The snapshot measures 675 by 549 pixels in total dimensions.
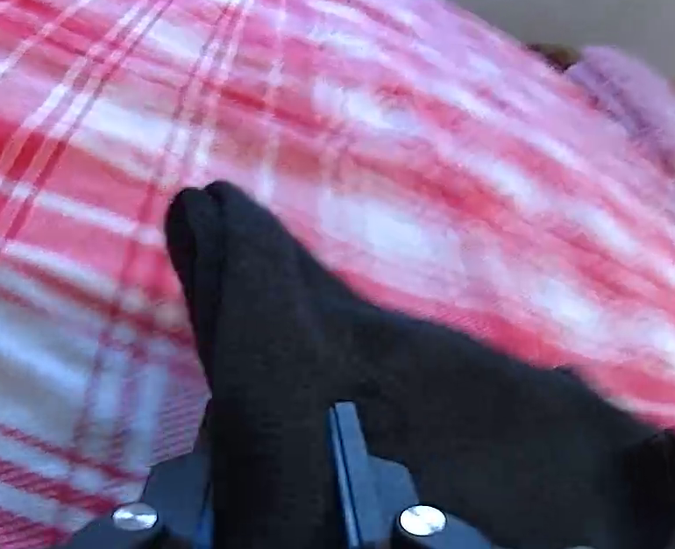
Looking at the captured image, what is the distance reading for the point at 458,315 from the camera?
0.296 meters

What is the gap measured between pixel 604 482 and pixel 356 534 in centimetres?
23.0

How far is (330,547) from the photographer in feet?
0.311

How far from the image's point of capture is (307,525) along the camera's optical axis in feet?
0.317

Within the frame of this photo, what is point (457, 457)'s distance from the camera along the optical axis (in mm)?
202

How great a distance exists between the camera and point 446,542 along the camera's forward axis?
0.248 ft

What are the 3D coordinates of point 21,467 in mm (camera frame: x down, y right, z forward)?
(55, -87, 125)

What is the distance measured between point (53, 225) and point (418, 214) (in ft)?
0.772

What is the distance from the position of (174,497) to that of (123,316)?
0.108 metres

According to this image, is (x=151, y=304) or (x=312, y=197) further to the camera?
(x=312, y=197)

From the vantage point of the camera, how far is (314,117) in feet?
1.257

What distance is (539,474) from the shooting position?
225 millimetres

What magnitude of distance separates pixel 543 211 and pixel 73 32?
434 mm

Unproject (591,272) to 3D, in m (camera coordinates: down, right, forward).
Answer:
(-0.002, 0.236, 0.458)

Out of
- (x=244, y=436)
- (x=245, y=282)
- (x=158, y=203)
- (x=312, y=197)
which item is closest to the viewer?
(x=244, y=436)

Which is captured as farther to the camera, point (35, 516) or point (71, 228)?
point (71, 228)

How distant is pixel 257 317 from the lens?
12.5 centimetres

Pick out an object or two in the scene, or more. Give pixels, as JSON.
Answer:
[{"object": "black pants", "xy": [384, 409]}]
